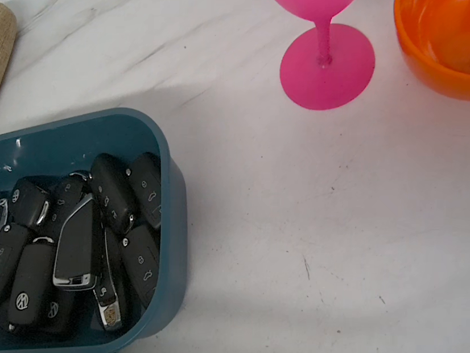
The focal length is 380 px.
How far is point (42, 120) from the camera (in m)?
0.405
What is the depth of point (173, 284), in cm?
25.5
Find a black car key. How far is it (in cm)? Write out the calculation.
Position in the image: (144, 171)
Opposite edges: (142, 154), (145, 220)
Span in the image = √((145 − 142)² + (220 − 154)²) = 66 px
Actual span ≈ 5.1 cm
Depth = focal length × actual span ÷ span in the image = 380 × 5.1 ÷ 66 = 29.4 cm
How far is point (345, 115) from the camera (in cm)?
30.2
